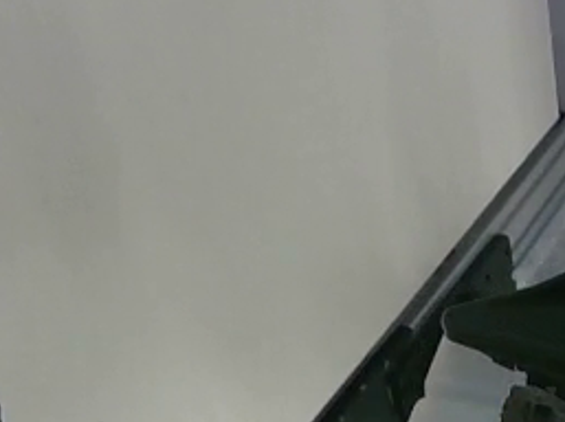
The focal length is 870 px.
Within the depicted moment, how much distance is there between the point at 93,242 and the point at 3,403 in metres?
0.078

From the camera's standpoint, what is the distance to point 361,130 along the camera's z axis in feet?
1.783

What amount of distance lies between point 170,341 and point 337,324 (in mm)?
150

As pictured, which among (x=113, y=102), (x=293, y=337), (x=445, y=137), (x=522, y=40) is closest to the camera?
(x=113, y=102)

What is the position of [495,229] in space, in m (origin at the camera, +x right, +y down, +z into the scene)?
(0.177, 0.017, 0.724)

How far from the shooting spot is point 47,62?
13.64 inches

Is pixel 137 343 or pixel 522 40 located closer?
pixel 137 343

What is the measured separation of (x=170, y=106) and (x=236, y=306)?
11.3cm

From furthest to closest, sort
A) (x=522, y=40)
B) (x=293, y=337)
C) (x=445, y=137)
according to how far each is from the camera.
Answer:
1. (x=522, y=40)
2. (x=445, y=137)
3. (x=293, y=337)

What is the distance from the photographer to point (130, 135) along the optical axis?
1.263ft

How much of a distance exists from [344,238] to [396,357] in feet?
0.357

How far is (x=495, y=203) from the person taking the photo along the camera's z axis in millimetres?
729

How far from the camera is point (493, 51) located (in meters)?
0.696

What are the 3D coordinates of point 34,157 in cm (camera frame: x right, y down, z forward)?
(-9.9, -2.1, 34.3)

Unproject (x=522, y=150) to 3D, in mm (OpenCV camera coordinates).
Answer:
(207, -51, 760)

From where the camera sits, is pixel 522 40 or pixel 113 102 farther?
pixel 522 40

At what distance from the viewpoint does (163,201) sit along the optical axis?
40.4 cm

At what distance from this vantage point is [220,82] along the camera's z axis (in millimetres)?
434

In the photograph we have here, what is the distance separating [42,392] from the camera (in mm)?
352

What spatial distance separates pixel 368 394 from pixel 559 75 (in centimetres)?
44.4

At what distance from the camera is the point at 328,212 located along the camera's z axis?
20.43 inches

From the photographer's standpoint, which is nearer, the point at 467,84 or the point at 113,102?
the point at 113,102

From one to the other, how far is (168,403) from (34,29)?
0.184 meters
